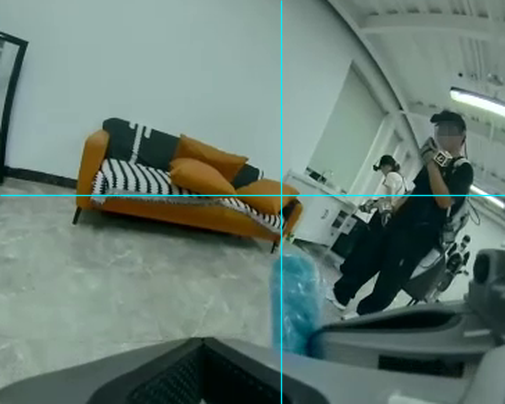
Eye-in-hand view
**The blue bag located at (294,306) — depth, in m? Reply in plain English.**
The blue bag located at (294,306) sits 0.13 m from the camera.

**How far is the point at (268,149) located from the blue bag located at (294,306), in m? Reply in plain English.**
distance from the point at (268,149) to the blue bag located at (294,306) is roughly 2.21 m

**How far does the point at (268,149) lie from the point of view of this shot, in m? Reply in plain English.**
Along the camera's viewing axis, the point at (268,149) is 2.26 m out.

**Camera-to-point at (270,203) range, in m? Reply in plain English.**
The point at (270,203) is at a depth of 1.56 m.

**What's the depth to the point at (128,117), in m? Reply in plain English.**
The depth of the point at (128,117) is 1.40 m.

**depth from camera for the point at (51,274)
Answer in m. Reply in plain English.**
The point at (51,274) sits 0.57 m from the camera.

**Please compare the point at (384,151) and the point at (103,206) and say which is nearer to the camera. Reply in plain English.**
Of the point at (384,151) and the point at (103,206), the one in front from the camera's view is the point at (103,206).

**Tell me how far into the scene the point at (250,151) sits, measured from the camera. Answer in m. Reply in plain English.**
Along the camera's viewing axis, the point at (250,151) is 2.14 m out.

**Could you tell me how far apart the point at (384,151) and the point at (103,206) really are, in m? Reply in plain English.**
The 3D distance between the point at (384,151) and the point at (103,206) comes to 4.15 m.

